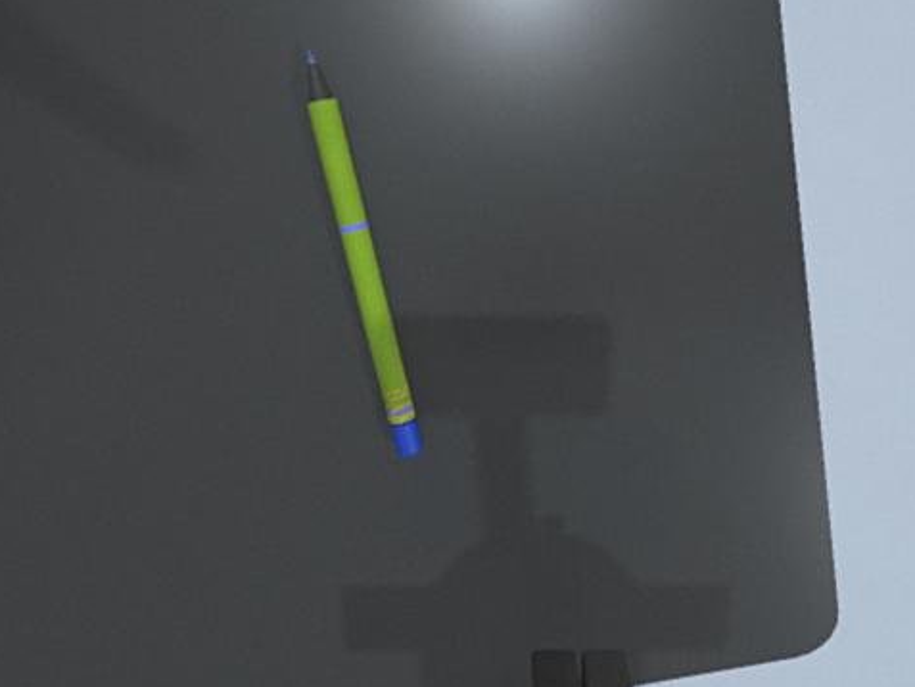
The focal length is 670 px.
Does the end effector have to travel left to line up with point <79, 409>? Yep
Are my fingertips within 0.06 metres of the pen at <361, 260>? Nope
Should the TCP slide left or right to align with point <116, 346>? Left, that's it.
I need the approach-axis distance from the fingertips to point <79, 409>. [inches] Approximately 3.9 inches.
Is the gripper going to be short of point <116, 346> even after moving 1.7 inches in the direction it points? Yep
